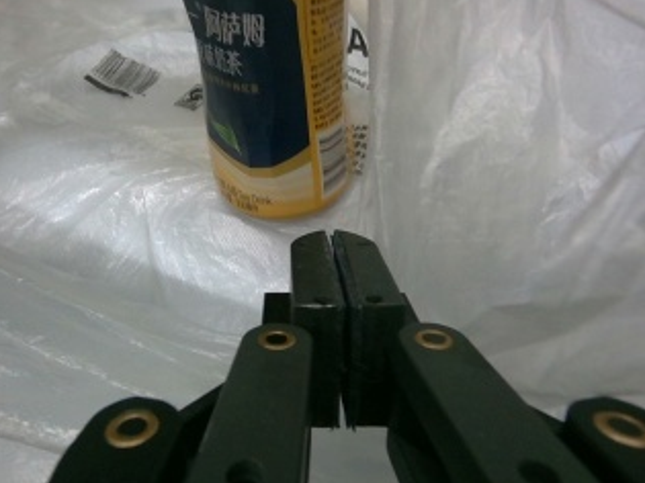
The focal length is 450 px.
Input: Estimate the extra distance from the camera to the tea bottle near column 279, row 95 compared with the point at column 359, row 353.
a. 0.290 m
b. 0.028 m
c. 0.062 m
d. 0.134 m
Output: c
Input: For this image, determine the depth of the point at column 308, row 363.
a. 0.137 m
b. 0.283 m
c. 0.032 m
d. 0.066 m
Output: d
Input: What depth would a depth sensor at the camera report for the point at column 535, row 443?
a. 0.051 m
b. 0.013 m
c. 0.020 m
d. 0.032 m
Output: a
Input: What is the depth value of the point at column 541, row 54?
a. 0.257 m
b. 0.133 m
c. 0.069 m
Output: a
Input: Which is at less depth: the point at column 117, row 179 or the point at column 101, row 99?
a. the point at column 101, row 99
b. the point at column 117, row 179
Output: b
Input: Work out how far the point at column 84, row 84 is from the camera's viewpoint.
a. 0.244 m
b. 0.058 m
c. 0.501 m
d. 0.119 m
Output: a
